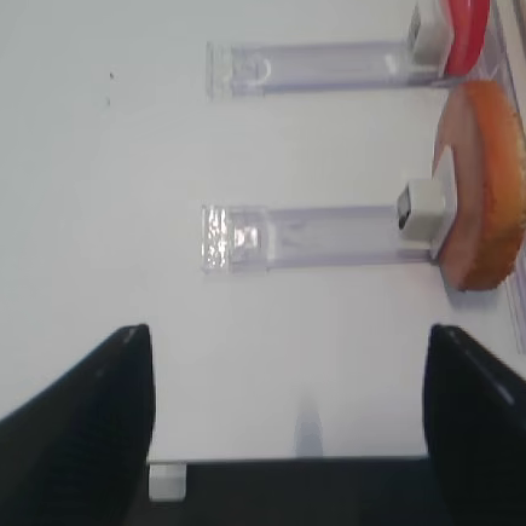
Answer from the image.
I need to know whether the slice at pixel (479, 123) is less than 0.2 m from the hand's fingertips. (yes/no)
yes
